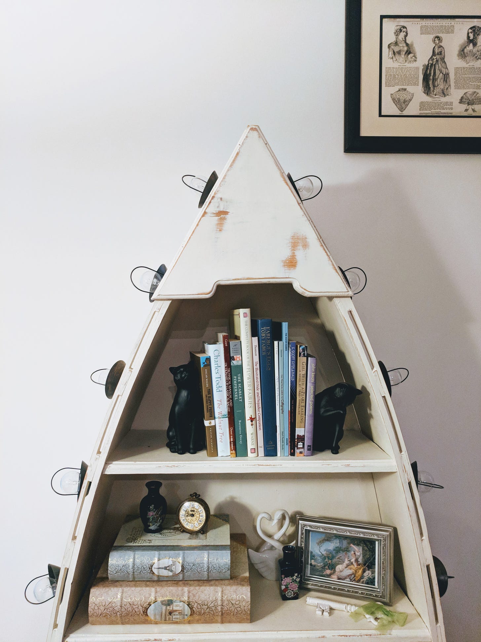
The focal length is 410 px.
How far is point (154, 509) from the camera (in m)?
1.01
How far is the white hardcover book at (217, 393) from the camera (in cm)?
94.1
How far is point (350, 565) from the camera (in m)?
0.98
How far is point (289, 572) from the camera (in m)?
0.97
